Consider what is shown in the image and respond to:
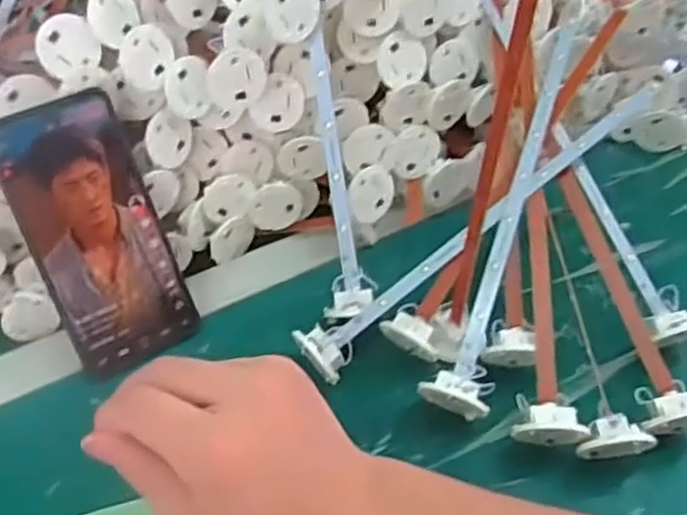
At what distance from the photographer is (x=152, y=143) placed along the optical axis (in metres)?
0.443

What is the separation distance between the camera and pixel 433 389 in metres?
0.396

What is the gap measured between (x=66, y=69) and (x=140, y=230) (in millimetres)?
108

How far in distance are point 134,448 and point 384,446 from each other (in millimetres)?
172

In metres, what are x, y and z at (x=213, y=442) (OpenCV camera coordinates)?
(-0.048, 0.068, 0.260)

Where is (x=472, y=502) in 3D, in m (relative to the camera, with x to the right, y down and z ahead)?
(0.055, 0.106, 0.315)

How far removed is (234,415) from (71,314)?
19.4 centimetres

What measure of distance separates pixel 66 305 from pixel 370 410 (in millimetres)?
190

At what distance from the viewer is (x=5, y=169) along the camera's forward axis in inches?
15.34

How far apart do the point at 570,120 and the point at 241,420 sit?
40.9 centimetres

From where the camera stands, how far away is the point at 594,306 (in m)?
0.487

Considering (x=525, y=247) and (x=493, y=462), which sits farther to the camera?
(x=525, y=247)

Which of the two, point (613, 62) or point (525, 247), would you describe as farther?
point (613, 62)

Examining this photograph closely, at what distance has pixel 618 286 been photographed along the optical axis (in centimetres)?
43.3

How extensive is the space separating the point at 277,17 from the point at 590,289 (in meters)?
0.273

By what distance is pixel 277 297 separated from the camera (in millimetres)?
473

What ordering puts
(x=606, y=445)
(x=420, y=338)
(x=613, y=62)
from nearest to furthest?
(x=606, y=445) < (x=420, y=338) < (x=613, y=62)

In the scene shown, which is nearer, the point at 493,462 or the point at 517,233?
the point at 493,462

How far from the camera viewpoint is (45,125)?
0.400m

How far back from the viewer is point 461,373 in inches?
16.23

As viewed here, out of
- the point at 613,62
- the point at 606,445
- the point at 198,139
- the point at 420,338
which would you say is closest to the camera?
the point at 606,445

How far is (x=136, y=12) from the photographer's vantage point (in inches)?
17.46

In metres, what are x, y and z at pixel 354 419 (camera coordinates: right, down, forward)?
(0.005, 0.093, 0.412)
